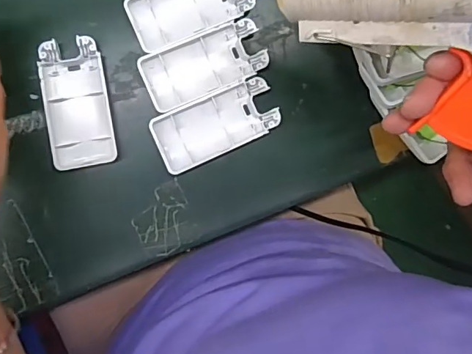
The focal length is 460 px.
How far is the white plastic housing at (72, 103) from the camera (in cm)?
33.8
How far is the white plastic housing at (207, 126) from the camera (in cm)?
35.0
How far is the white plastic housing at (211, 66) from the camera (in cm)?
34.8
